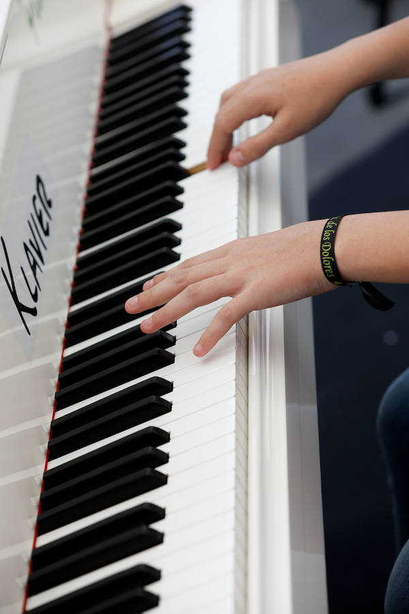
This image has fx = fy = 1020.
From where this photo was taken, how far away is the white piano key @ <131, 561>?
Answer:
63.3 cm.
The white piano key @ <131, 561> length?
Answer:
13.0 cm.
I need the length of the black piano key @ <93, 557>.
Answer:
8.9 cm.
